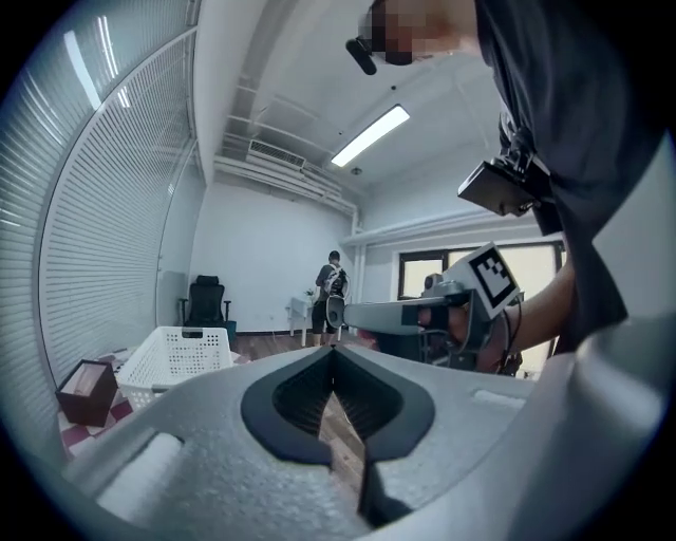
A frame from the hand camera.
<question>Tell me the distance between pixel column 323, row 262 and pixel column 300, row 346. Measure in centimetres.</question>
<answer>168.4 cm</answer>
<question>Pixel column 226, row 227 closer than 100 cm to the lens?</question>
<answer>no</answer>
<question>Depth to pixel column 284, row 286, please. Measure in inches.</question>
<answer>111.6 in</answer>
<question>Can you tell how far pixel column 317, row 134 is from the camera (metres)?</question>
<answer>2.083 m</answer>
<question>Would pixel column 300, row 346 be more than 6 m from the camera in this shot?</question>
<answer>no</answer>
